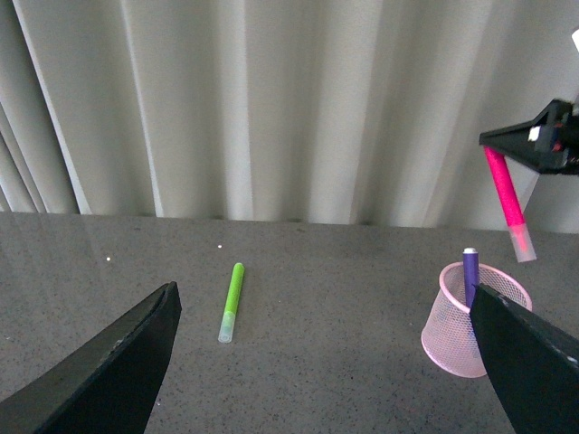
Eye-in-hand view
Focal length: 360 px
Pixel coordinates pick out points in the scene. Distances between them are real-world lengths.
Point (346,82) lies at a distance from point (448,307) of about 33.5 cm.
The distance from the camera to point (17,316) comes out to 44.3 cm.
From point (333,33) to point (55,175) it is 50.8 cm.
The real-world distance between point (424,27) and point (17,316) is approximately 66.5 cm.
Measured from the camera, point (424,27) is 51.0 cm away.
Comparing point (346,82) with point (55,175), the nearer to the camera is point (346,82).
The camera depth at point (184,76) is 53.7 cm.
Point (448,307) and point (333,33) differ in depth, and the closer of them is point (448,307).
